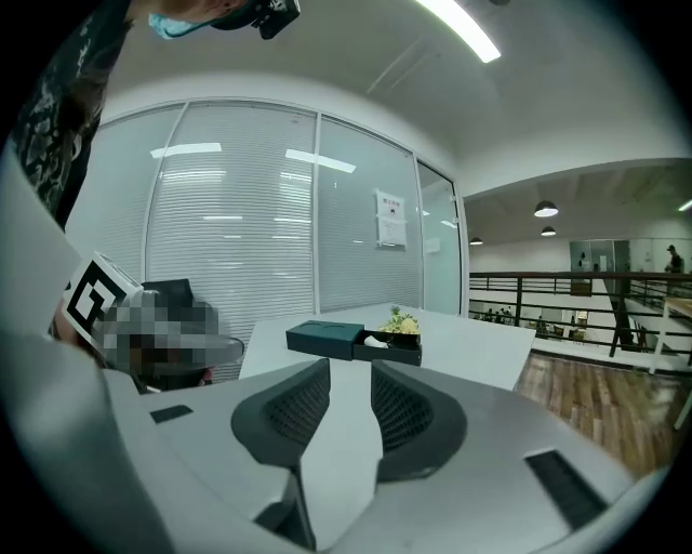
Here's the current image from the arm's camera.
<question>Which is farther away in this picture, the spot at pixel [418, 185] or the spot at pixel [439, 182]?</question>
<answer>spot at pixel [439, 182]</answer>
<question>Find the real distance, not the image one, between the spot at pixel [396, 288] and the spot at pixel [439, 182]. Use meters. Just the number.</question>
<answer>1.72</answer>
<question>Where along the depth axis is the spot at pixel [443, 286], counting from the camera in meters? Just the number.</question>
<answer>1.88</answer>
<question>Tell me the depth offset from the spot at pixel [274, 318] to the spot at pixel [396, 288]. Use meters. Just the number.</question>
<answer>0.46</answer>
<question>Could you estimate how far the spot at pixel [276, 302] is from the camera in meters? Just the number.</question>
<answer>0.99</answer>
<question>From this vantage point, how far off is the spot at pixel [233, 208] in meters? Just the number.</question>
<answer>0.85</answer>
